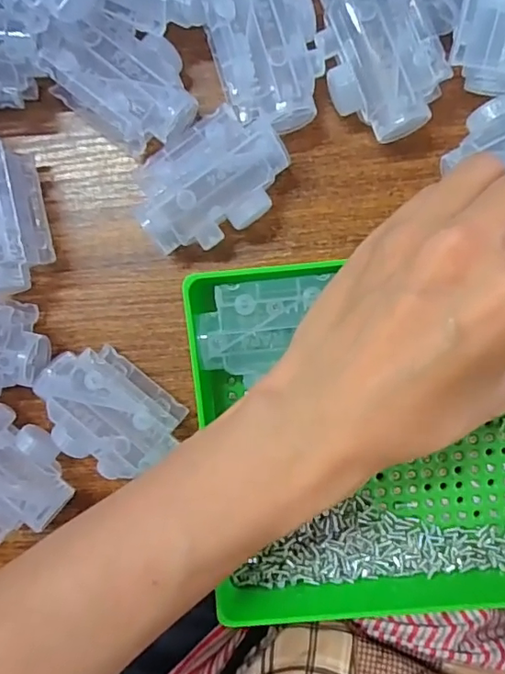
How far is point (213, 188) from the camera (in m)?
0.22
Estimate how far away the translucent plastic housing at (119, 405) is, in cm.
24.4
